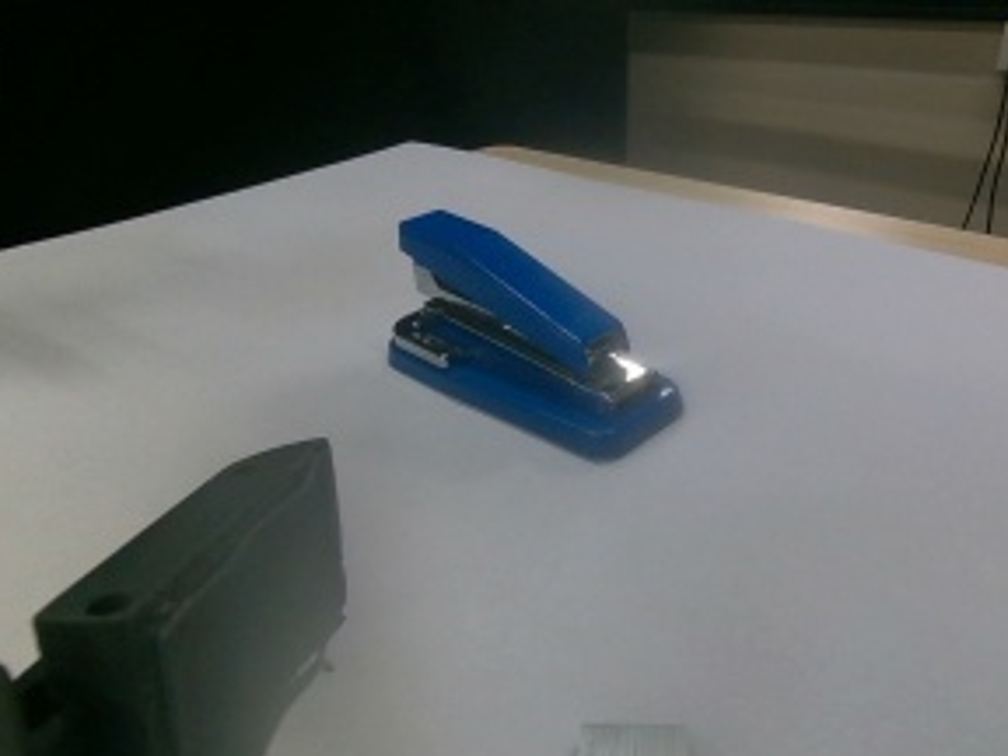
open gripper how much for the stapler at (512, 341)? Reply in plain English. From the image, the width of the stapler at (512, 341) is estimated at 56 millimeters.
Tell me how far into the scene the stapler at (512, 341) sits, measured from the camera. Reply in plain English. From where the picture was taken, the stapler at (512, 341) is about 297 millimeters away.
